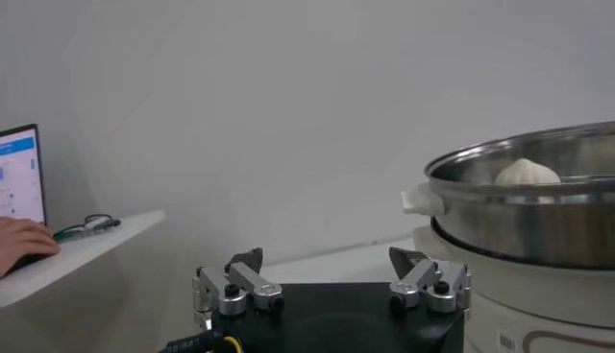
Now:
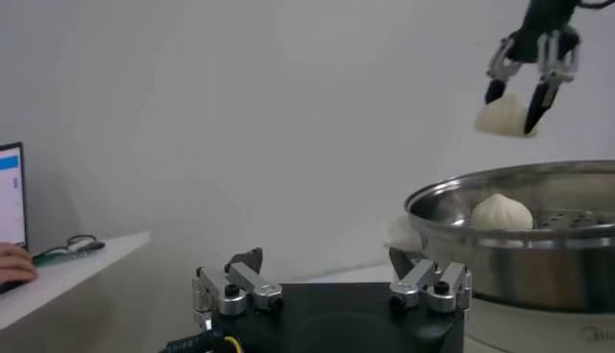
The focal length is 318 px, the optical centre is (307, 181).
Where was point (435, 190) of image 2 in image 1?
[457, 157]
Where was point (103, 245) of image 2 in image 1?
[119, 222]
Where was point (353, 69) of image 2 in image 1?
[365, 38]
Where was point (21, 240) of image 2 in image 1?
[40, 217]
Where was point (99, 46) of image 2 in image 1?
[106, 24]
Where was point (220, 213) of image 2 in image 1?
[233, 191]
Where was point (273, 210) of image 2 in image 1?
[286, 187]
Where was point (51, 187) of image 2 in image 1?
[67, 168]
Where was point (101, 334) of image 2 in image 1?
[121, 311]
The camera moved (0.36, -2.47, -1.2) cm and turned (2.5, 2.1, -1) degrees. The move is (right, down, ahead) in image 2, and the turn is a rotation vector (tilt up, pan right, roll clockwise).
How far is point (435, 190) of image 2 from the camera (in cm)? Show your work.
In image 1: (457, 157)
Lens distortion: small
Without the rotation = (457, 157) rotated by (-2.5, -2.1, 1) degrees = (443, 174)
Shift in y = 174 - 190 = -16 px
Pixels from centre = 174 - 181 = -7 px
Depth = (focal length * move down - pixels from centre * move ahead) / shift = (318 * (-2.47) - (-7) * (-1.2)) / (-16) = (-785.46 - 8.4) / (-16) = -793.86 / (-16) = 49.6 cm
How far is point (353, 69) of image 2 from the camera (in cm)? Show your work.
In image 1: (365, 38)
Lens distortion: small
Without the rotation = (365, 38) rotated by (-2.5, -2.1, 1) degrees = (354, 56)
Shift in y = 56 - 69 = -13 px
Pixels from centre = 56 - 181 = -125 px
Depth = (focal length * move down - pixels from centre * move ahead) / shift = (318 * (-2.47) - (-125) * (-1.2)) / (-13) = (-785.46 - 150) / (-13) = -935.46 / (-13) = 72.0 cm
